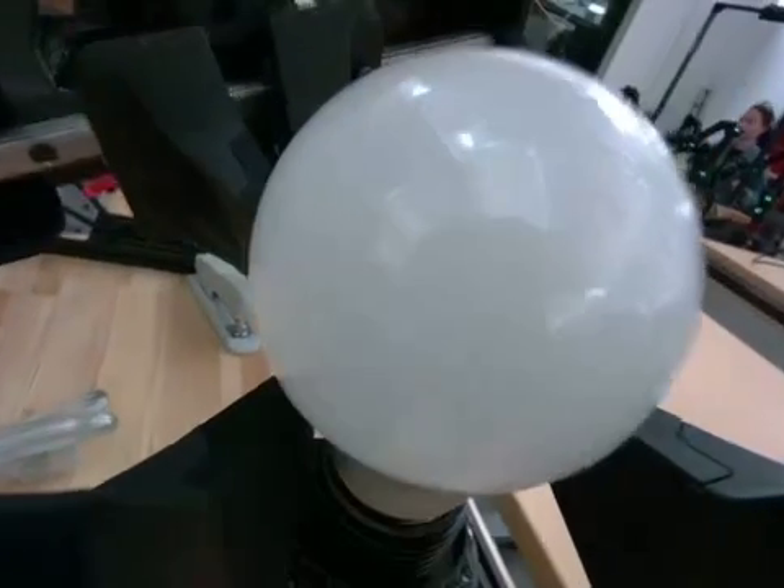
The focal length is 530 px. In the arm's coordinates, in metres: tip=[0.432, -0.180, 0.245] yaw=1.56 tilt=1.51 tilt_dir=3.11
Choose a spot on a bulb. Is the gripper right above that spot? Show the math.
Bulb: pixel (474, 260)
Where the gripper would land: below the picture
Offset right in the picture ≈ -0.016 m
Offset up in the picture ≈ -0.037 m, ignoring height (the point only appears above the landing spot because of the viewpoint)
Picture right, in the arm's axes = (cos(yaw), sin(yaw)) = (cos(1.56), sin(1.56)) = (0.011, 1.000)
Picture up, in the arm's axes = (-sin(yaw), cos(yaw)) = (-1.000, 0.011)
Move = offset right · picture right + offset up · picture up = -0.016 · (0.011, 1.000) + (-0.037) · (-1.000, 0.011) = (0.037, -0.016) m
Goal = tip + move = (0.432, -0.180) + (0.037, -0.016) = (0.469, -0.196) m
Distance to move = √(0.037² + (-0.016)²) = 0.040 m
Lined up (within 0.02 m)? 0.040 ≥ 0.02, so no
